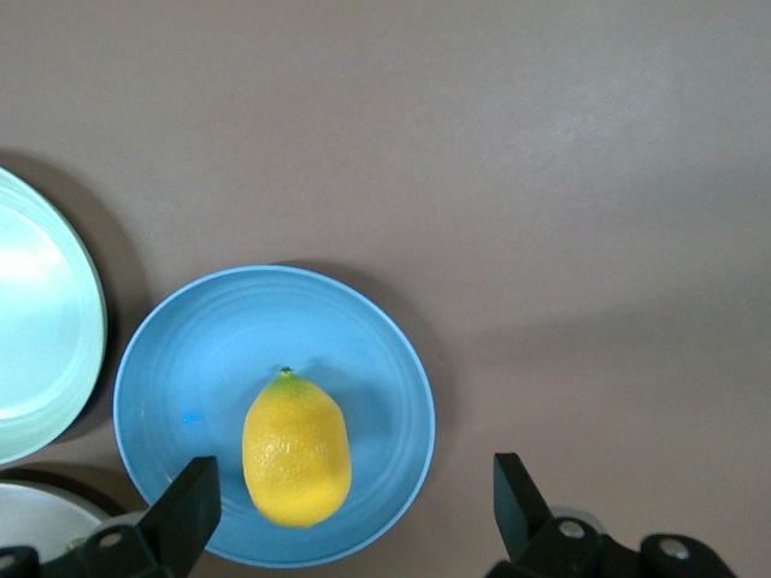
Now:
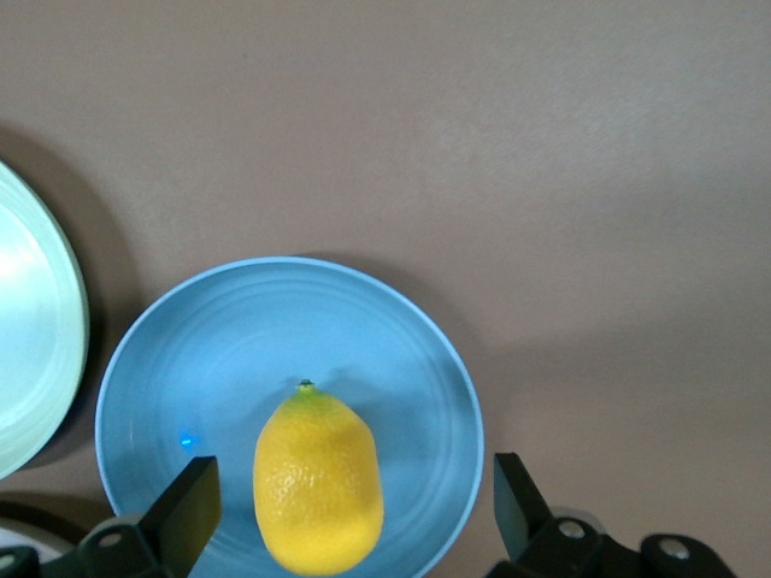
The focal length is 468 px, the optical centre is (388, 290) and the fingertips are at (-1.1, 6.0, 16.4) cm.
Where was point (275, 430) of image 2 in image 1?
[259, 407]
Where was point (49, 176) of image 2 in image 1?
[71, 197]
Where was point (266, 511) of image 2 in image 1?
[252, 472]
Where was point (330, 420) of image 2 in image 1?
[304, 399]
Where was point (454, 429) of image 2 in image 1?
[413, 408]
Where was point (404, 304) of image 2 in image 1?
[367, 304]
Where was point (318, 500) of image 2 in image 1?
[293, 463]
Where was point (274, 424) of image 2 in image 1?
[258, 403]
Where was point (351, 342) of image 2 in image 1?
[325, 335]
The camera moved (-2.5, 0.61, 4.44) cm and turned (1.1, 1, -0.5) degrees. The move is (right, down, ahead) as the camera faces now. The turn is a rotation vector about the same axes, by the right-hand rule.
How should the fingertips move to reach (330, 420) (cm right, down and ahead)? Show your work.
Same point in image 1: (304, 399)
Lens distortion: small
Corrected for the turn = (304, 399) rotated by (-1.1, -1, 0.5) degrees = (294, 408)
Parallax in x = 294 − 330 = -36 px
Pixels from centre = 294 − 388 = -94 px
Depth = (focal length × move right − pixels from centre × move ahead) ÷ parallax = (468 × (-2.5) − (-94) × 4.44) ÷ (-36) = (-1170 − (-417.36)) ÷ (-36) = -752.64 ÷ (-36) = 20.9 cm
Right of the camera = (x − centre x) × depth ÷ focal length = (330 − 388) × 20.9 ÷ 468 = -2.6 cm
Down from the camera = (y − centre y) × depth ÷ focal length = (420 − 290) × 20.9 ÷ 468 = 5.8 cm
Offset = (right, down, depth) − fingertips = (-2.6, 5.8, 20.9) − (-1.1, 6.0, 16.4) = (-1.5, -0.2, 4.5) cm
Is that point where the fingertips would close? no
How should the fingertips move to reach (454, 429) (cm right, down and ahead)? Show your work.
Same point in image 1: (413, 408)
Lens distortion: small
Corrected for the turn = (413, 408) rotated by (-1.1, -1, 0.5) degrees = (404, 418)
Parallax in x = 404 − 454 = -50 px
Pixels from centre = 404 − 388 = 16 px
Depth = (focal length × move right − pixels from centre × move ahead) ÷ parallax = (468 × (-2.5) − 16 × 4.44) ÷ (-50) = (-1170 − 71.04) ÷ (-50) = -1241.04 ÷ (-50) = 24.8 cm
Right of the camera = (x − centre x) × depth ÷ focal length = (454 − 388) × 24.8 ÷ 468 = 3.5 cm
Down from the camera = (y − centre y) × depth ÷ focal length = (429 − 290) × 24.8 ÷ 468 = 7.4 cm
Offset = (right, down, depth) − fingertips = (3.5, 7.4, 24.8) − (-1.1, 6.0, 16.4) = (4.6, 1.4, 8.4) cm
Is that point where the fingertips would close? no
